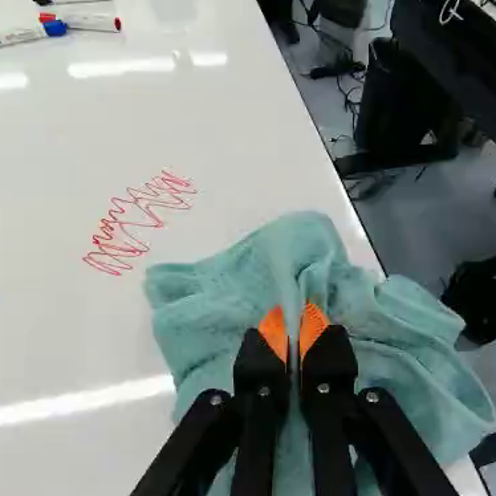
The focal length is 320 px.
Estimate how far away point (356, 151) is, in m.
1.499
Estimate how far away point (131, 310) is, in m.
0.239
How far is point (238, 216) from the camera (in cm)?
28.9
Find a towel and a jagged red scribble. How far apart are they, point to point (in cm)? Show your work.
Towel: pixel (211, 329), depth: about 20.0 cm
Jagged red scribble: pixel (135, 219), depth: about 28.2 cm
Offset in the image plane: about 12.0 cm
Depth offset = 28.2 - 20.0 = 8.2 cm
Distance = sqrt(offset in the image plane^2 + depth offset^2) = sqrt(12.0^2 + 8.2^2) = 14.5 cm
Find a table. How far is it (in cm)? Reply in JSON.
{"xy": [13, 198], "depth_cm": 28.8}
